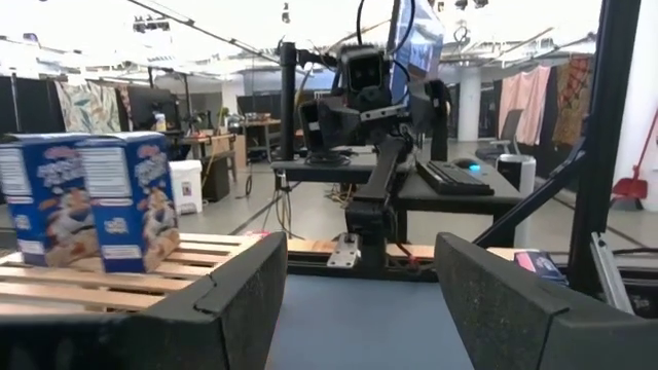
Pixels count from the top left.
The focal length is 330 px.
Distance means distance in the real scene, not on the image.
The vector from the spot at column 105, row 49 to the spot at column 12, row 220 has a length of 577.1 centimetres.
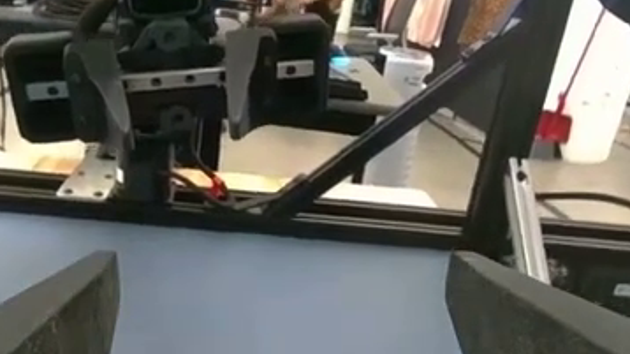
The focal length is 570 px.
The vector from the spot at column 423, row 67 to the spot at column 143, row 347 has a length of 138.1 centimetres.
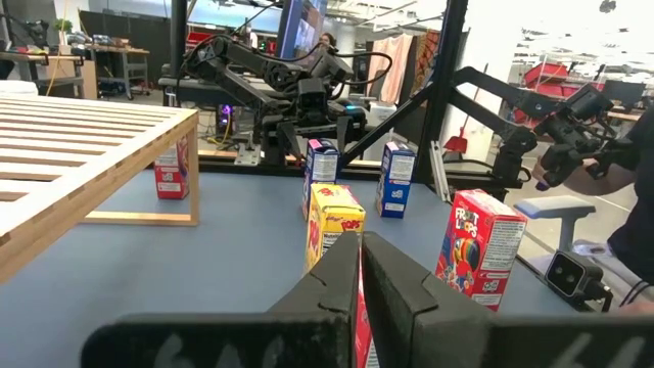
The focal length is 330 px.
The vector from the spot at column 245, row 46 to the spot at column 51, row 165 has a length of 54.1 centimetres.
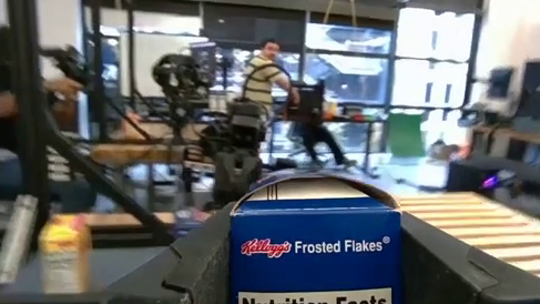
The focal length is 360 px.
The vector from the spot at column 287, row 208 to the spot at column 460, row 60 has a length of 496.4 centimetres.
